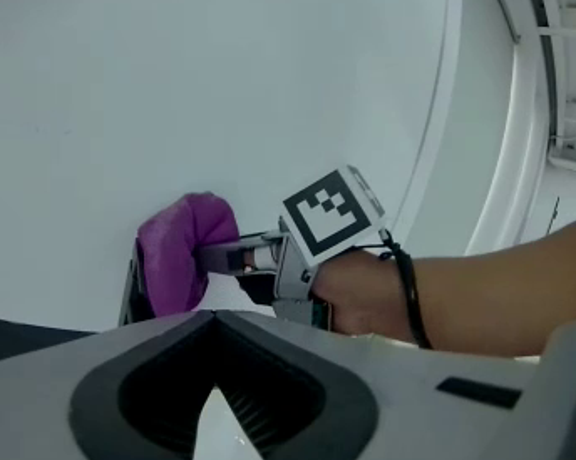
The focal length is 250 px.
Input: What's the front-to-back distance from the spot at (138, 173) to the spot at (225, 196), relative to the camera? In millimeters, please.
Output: 74
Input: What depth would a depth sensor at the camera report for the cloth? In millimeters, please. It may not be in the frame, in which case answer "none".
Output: 240
